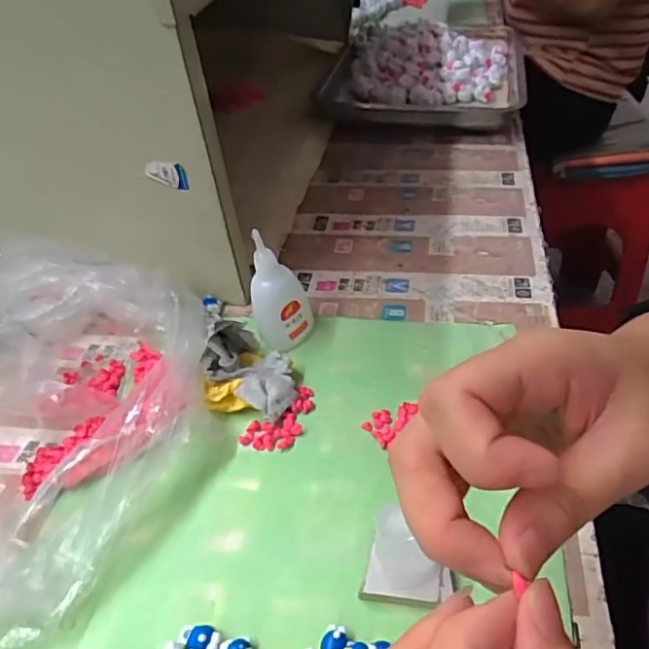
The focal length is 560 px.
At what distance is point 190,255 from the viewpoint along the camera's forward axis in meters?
0.455

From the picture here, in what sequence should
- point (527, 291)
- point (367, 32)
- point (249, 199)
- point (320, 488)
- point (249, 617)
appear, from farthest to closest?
point (367, 32), point (249, 199), point (527, 291), point (320, 488), point (249, 617)

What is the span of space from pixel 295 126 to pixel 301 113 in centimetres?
1.8

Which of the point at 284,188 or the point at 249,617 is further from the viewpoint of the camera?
the point at 284,188

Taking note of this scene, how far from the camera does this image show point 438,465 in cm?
16.0

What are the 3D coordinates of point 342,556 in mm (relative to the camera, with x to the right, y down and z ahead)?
(10, 130, 305)

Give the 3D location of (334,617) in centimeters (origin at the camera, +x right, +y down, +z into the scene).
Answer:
(0.5, 15.2, 28.0)

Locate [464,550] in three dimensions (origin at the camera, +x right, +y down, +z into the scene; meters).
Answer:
(0.039, 0.063, 0.148)

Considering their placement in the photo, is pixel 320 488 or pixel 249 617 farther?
pixel 320 488

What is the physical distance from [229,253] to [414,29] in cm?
44.9

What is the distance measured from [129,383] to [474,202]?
1.174 ft

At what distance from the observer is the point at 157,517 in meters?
0.339

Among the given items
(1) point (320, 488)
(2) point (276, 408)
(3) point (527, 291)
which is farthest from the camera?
(3) point (527, 291)

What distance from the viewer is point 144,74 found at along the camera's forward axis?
1.230 ft

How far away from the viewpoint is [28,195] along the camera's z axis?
0.440 metres

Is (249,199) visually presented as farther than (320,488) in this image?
Yes

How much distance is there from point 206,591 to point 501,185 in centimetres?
46.3

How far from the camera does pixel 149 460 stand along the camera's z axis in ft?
1.098

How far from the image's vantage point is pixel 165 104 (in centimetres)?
38.5

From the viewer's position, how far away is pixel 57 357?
1.459ft

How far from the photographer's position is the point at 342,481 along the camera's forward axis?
343 mm

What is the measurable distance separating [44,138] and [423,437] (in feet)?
1.219

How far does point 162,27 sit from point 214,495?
28.2cm
